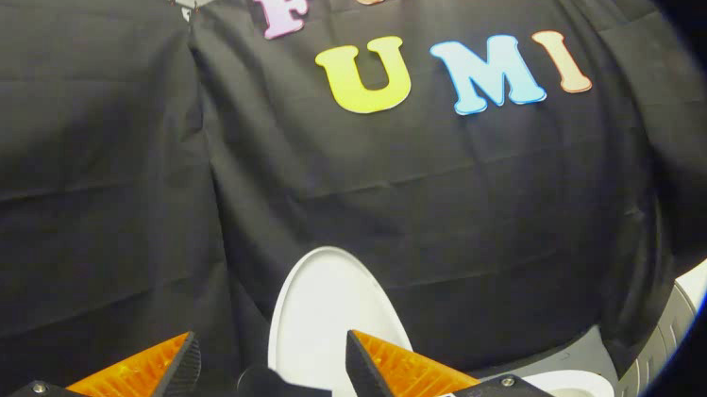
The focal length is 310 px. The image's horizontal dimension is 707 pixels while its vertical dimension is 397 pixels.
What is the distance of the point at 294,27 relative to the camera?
112.7cm

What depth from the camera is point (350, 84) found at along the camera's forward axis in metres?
1.066

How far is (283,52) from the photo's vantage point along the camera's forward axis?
1121 millimetres

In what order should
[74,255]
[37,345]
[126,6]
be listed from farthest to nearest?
[126,6] > [74,255] > [37,345]

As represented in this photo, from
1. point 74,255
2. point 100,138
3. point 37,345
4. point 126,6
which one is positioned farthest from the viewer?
point 126,6

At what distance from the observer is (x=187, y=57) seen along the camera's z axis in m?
1.107

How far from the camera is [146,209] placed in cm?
78.0

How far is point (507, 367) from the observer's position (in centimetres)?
93.8

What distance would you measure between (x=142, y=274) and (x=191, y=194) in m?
0.371

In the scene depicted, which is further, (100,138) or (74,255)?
(100,138)

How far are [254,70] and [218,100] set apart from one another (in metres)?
0.207

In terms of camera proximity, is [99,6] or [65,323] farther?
[99,6]

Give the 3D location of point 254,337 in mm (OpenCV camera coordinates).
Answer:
(-346, 602, 1011)

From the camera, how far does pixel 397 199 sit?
3.350 feet

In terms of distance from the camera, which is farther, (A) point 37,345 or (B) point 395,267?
(B) point 395,267

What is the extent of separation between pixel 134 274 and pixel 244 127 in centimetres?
71.5

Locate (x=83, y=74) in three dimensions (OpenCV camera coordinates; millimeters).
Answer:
(-833, -495, 638)

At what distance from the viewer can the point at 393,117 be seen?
103.4cm

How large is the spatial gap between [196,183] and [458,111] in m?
0.956

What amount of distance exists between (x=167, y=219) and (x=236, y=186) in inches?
11.88

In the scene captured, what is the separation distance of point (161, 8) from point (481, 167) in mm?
1642

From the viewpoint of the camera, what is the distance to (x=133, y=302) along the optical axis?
2.120 ft

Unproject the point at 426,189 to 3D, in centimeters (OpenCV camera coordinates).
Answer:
(24.1, -3.6, 100.2)
